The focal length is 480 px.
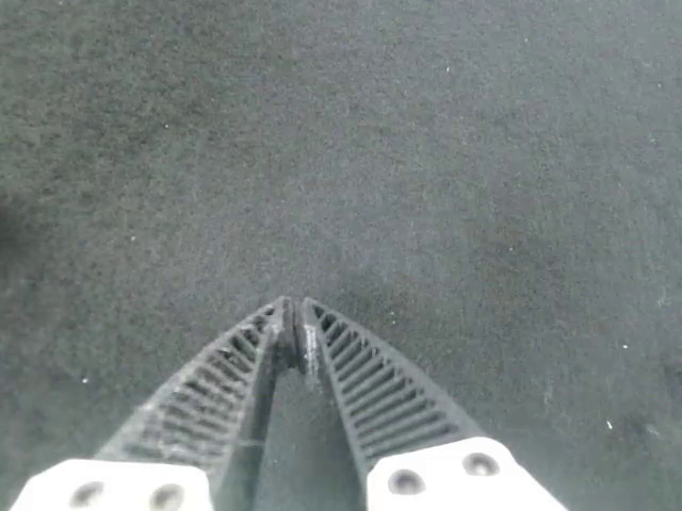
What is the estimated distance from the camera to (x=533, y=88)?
0.222 m

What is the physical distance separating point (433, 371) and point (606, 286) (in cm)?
8.3

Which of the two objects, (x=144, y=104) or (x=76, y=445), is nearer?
(x=76, y=445)

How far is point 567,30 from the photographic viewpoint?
0.790 ft

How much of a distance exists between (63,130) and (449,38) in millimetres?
165

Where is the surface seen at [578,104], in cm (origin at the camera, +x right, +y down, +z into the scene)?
(10.5, -7.0, 22.5)

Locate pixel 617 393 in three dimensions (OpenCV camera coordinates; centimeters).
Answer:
(9.9, 5.1, 18.0)

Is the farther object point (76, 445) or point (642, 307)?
point (642, 307)

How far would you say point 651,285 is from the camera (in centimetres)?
19.9

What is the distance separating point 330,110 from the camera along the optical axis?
0.642ft

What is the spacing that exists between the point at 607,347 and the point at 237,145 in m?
0.161

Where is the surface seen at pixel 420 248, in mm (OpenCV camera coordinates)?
(26, -3, 183)

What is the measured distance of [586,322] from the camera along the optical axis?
18.7 centimetres

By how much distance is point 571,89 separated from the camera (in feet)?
0.744

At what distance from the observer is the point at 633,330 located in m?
0.190

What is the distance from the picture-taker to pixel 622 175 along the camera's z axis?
0.708 feet

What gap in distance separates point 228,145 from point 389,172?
0.063 metres

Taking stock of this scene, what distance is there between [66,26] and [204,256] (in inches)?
4.23

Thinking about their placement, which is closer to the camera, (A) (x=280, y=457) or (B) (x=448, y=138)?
(A) (x=280, y=457)

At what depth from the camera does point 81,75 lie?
17.8 centimetres
